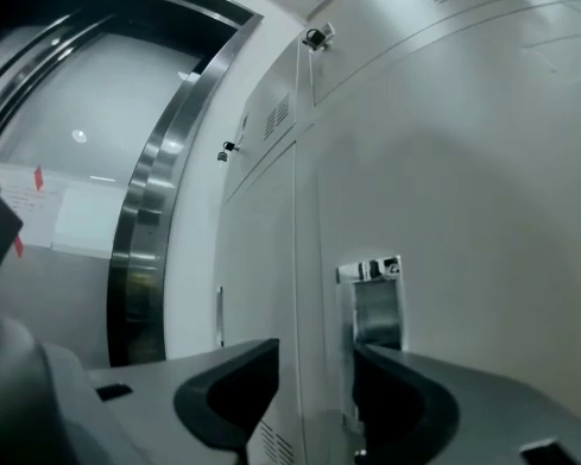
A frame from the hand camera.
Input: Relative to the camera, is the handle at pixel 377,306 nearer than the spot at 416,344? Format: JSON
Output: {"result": false}
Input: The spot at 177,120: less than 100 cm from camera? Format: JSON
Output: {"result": true}
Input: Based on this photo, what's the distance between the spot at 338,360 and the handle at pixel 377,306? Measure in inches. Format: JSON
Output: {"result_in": 1.9}
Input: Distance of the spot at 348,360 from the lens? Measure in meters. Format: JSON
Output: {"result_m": 0.088}
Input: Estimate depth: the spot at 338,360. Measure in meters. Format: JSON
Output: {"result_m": 0.094}
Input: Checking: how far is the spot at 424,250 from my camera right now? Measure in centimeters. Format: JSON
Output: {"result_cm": 6.9}
